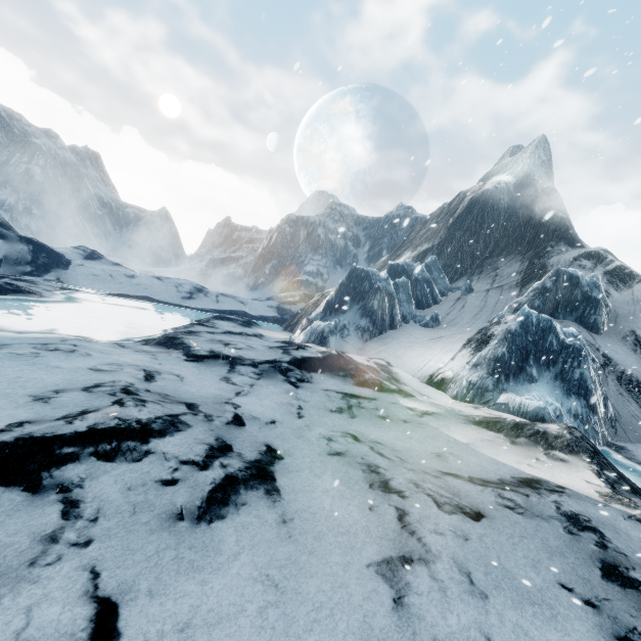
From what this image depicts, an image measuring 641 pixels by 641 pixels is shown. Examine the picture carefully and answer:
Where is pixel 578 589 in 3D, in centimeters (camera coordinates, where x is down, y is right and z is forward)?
(391, 374, 470)

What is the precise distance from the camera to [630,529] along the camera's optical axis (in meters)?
6.13

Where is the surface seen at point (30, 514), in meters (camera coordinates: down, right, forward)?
(2.35, -3.50, 3.97)

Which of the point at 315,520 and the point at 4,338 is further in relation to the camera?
the point at 4,338

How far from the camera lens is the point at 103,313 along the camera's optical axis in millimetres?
23290

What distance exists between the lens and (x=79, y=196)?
257 ft

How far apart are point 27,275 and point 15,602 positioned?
39.8 meters

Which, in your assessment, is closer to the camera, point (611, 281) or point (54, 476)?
point (54, 476)

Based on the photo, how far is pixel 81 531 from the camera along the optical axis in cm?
387

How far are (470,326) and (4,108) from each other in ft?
352

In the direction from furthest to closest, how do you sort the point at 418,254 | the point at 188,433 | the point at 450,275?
the point at 418,254
the point at 450,275
the point at 188,433

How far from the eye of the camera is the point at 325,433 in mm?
8547

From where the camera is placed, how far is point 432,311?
105 feet

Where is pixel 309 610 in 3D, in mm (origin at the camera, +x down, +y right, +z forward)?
(3286, -125, 3686)

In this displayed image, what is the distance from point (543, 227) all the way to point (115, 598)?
46.9 m

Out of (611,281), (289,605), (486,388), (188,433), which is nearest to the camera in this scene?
(289,605)

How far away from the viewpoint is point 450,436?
10601 mm

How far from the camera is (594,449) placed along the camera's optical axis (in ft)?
32.9

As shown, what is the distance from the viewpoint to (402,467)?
293 inches

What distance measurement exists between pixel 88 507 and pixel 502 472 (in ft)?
29.1

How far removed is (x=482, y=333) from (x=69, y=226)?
85.7m

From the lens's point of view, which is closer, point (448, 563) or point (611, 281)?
point (448, 563)

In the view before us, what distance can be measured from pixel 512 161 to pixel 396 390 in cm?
5152
